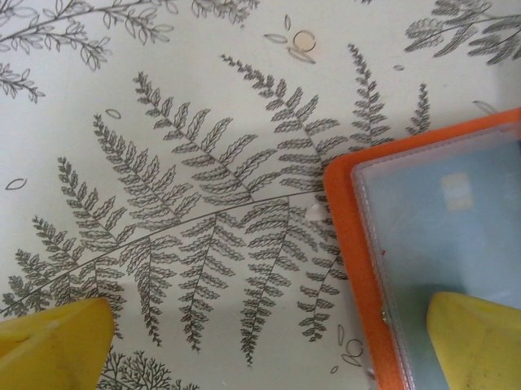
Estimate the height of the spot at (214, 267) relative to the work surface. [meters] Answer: 0.000 meters
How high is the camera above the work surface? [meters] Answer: 0.105 meters
